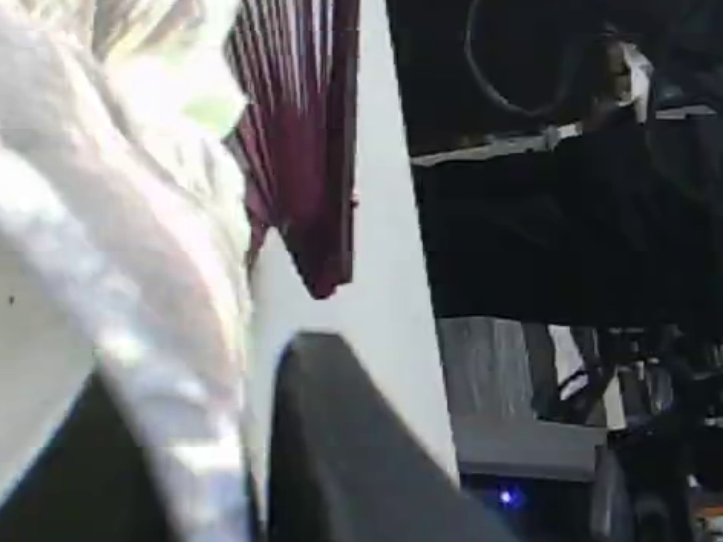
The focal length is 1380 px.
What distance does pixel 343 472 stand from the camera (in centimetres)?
9.4

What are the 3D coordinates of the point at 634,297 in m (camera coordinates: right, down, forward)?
(0.382, 0.034, 2.032)

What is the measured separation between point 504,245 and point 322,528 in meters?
1.971

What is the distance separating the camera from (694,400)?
7.321 feet

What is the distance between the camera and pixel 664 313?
2043mm

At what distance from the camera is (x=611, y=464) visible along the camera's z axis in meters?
1.549

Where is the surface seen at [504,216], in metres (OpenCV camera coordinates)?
(0.207, -0.081, 2.054)

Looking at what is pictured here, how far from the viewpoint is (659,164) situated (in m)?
2.015

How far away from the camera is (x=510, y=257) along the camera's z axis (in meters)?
2.045

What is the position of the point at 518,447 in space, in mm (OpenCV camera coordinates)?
(257, 290, 2410)

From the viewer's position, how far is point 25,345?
0.714 ft

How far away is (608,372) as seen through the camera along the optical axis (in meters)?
2.789

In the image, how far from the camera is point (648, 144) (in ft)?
6.704

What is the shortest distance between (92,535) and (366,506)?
0.017 meters
